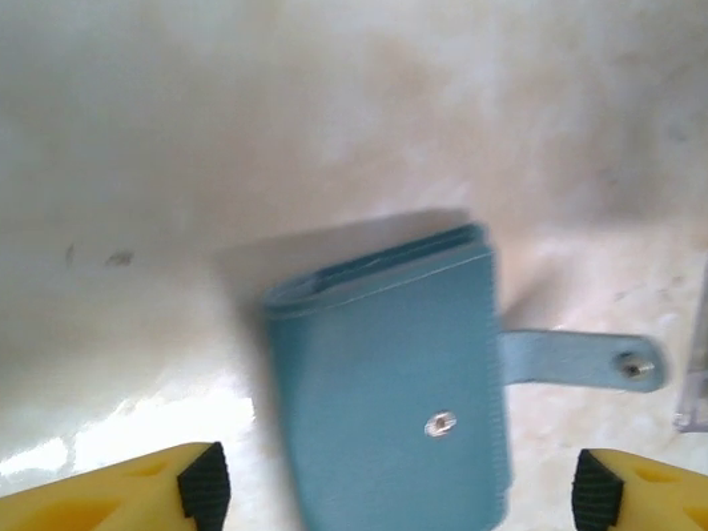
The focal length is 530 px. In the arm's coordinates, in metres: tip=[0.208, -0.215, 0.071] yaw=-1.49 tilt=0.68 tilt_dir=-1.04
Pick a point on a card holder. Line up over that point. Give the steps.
Card holder: at (389, 344)
Spot straight below the gripper: (294, 393)
Error right in the image ≈ 0.027 m
Error up in the image ≈ 0.009 m
Image right, in the arm's axes = (cos(yaw), sin(yaw)) = (cos(-1.49), sin(-1.49)) = (0.081, -0.997)
Image up, in the arm's axes = (-sin(yaw), cos(yaw)) = (0.997, 0.081)
Move = error right × image right + error up × image up = 0.027 × (0.081, -0.997) + 0.009 × (0.997, 0.081) = (0.011, -0.026) m
Target = tip + move = (0.208, -0.215) + (0.011, -0.026) = (0.219, -0.241) m
Length of the move = √(0.011² + (-0.026)²) = 0.028 m
Lined up already (within 0.02 m)? 0.028 ≥ 0.02, so no
